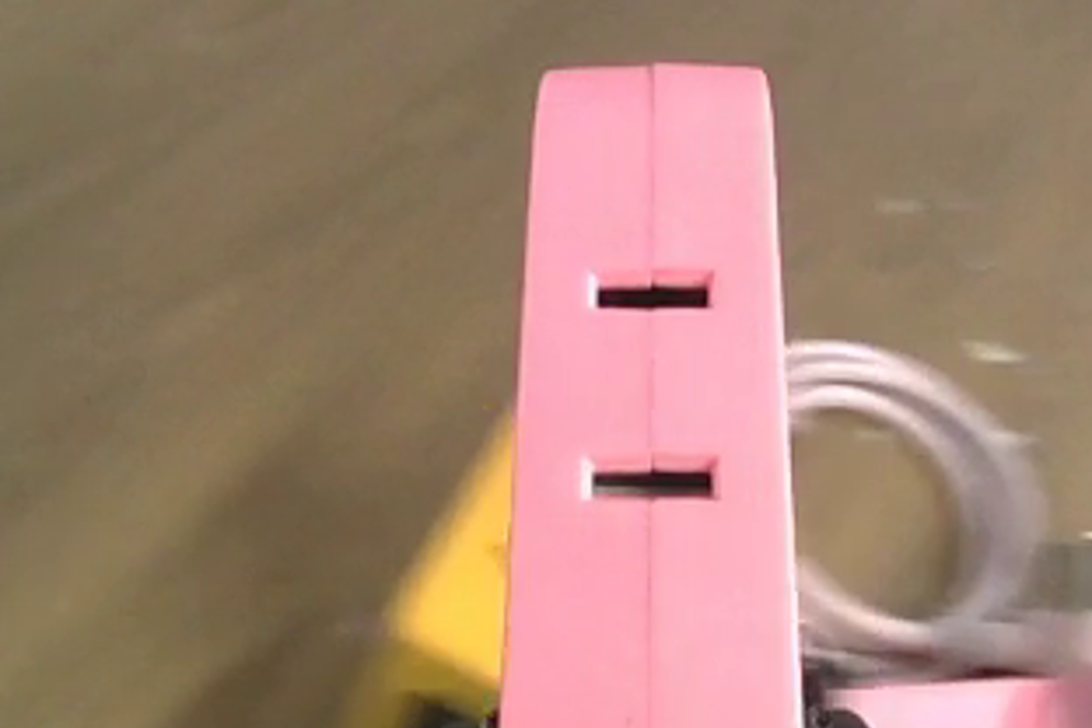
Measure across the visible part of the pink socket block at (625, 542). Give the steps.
Actual size ≈ 1.6 cm
Opposite edges: (512, 542), (789, 542)
Size in pixels = 789 − 512 = 277 px
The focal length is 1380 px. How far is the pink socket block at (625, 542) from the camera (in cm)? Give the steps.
Depth = focal length × actual size / size in pixels = 1380 × 1.6 / 277 = 8.0 cm
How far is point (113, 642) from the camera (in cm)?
30.8
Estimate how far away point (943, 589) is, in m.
0.380
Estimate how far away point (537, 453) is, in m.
0.081
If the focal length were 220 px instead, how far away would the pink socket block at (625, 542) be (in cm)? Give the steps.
Depth = focal length × actual size / size in pixels = 220 × 1.6 / 277 = 1.3 cm
